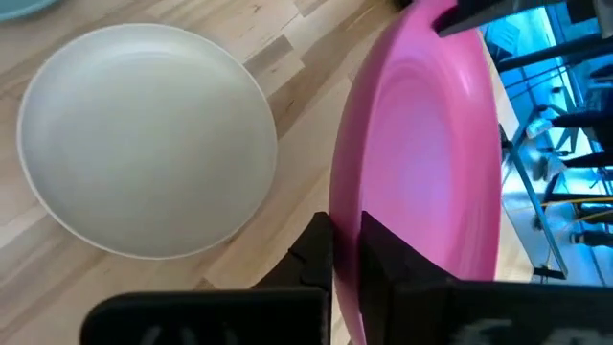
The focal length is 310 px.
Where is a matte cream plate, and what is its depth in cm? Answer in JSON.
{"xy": [147, 135], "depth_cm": 28.4}
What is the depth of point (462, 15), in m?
0.16
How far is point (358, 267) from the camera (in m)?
0.08
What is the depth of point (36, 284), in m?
0.24
